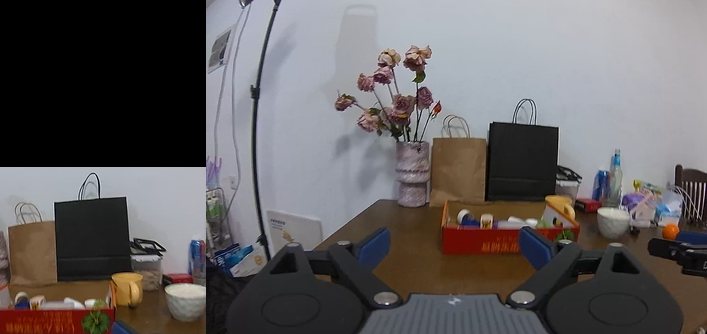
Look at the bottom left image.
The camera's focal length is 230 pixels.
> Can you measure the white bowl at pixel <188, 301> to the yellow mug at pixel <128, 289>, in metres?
The straight-line distance between the white bowl at pixel <188, 301> and the yellow mug at pixel <128, 289> is 0.199 m.
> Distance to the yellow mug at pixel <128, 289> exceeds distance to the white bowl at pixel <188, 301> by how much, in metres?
The offset in depth of the yellow mug at pixel <128, 289> relative to the white bowl at pixel <188, 301> is 0.150 m.
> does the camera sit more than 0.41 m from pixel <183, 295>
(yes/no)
Yes.
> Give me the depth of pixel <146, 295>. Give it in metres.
The distance from the camera to pixel <146, 295> is 0.754 m.
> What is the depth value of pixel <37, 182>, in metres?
The estimated depth of pixel <37, 182> from the camera is 0.886 m.
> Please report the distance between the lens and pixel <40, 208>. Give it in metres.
In camera coordinates, pixel <40, 208> has a depth of 0.897 m.
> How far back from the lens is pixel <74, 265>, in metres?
The camera sees pixel <74, 265> at a depth of 0.802 m.
